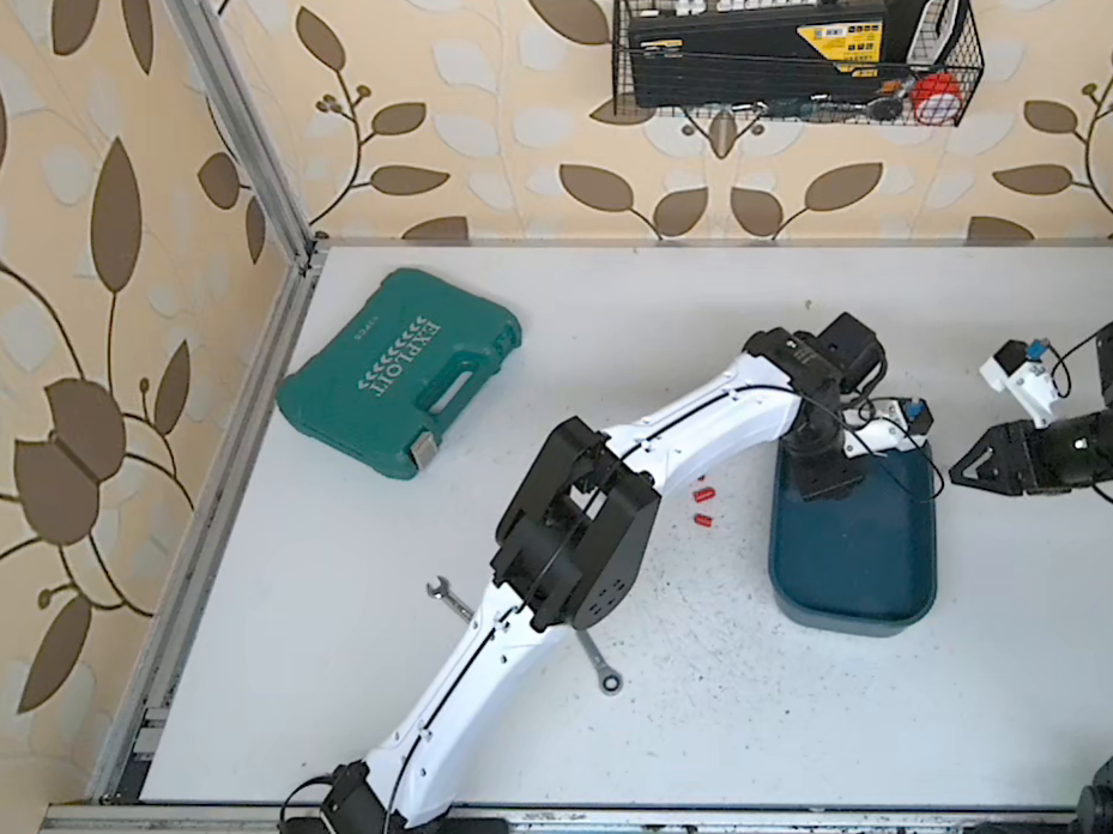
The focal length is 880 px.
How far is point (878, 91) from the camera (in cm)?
88.9
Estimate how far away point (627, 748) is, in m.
0.825
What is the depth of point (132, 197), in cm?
91.8
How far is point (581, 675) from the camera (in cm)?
86.5
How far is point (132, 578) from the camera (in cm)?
90.7
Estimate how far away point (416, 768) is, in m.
0.641
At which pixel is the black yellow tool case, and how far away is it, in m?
(737, 59), 0.848 m
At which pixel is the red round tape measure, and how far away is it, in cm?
(937, 98), 88.1 cm
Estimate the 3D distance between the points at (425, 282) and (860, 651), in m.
0.688
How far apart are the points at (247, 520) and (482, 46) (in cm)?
60.0
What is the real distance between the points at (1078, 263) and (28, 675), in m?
1.271
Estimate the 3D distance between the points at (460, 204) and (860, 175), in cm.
54.5
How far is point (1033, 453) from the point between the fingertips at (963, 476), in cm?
10.6
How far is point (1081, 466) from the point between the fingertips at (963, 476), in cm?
13.3
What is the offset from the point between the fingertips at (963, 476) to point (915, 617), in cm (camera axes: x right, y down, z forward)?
-6.6, 12.4, -6.1
